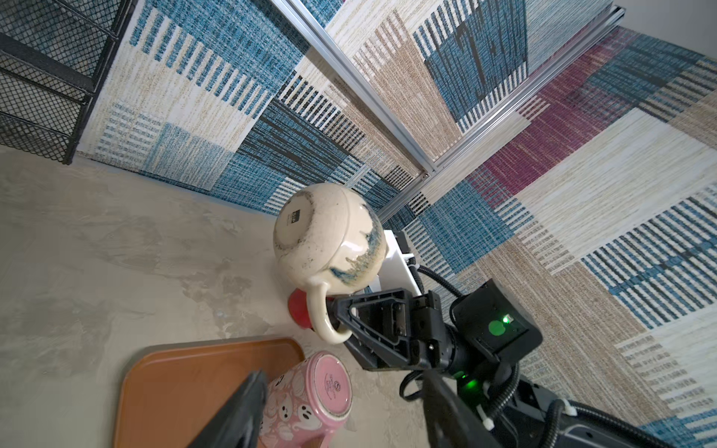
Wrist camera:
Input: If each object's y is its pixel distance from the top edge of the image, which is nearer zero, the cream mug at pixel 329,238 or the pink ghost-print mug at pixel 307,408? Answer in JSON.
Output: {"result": "the cream mug"}
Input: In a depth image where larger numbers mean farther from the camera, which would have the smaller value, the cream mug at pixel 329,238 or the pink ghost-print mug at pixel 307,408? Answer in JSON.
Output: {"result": "the cream mug"}
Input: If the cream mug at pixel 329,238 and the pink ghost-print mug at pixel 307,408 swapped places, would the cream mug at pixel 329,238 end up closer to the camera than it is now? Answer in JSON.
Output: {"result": "no"}
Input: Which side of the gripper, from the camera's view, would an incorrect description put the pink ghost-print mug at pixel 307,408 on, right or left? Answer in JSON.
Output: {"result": "right"}
